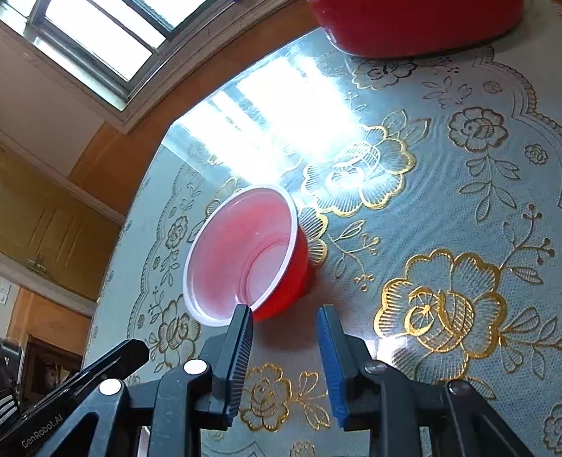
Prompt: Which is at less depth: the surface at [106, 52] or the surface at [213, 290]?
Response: The surface at [213, 290]

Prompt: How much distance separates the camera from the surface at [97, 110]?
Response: 4.7 feet

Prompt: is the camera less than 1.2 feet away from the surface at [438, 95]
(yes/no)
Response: Yes

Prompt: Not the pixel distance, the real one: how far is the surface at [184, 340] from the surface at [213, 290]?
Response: 0.3 feet

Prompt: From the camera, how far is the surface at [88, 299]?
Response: 6.9 feet

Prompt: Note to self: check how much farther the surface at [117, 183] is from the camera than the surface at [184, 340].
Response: 5.9 feet

